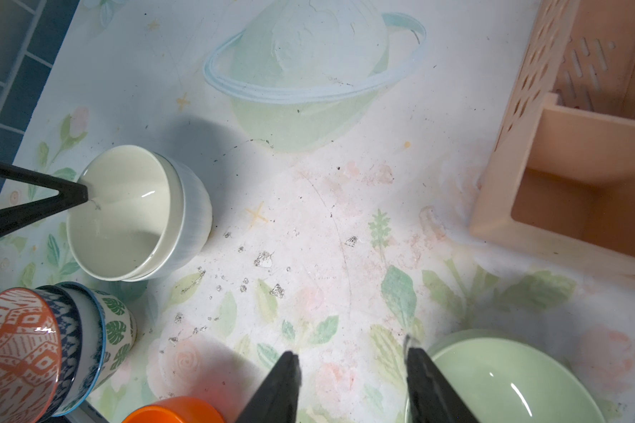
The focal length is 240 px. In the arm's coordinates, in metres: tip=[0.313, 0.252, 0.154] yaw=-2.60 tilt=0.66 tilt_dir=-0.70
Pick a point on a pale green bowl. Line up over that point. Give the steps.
Pale green bowl: at (512, 386)
Spot straight below the gripper: (381, 301)
Gap right in the picture ≈ 0.106 m
Gap up in the picture ≈ -0.058 m
Picture right, in the arm's axes = (cos(yaw), sin(yaw)) = (cos(-2.60), sin(-2.60)) = (-0.857, -0.516)
Picture up, in the arm's axes = (-sin(yaw), cos(yaw)) = (0.516, -0.857)
Move = gap right × picture right + gap up × picture up = 0.106 × (-0.857, -0.516) + (-0.058) × (0.516, -0.857) = (-0.121, -0.005) m
Goal = tip + move = (0.313, 0.252) + (-0.121, -0.005) = (0.192, 0.247) m
Distance to move = √((-0.121)² + (-0.005)²) = 0.121 m
Lined up to begin with (within 0.02 m)? 0.121 ≥ 0.02, so no
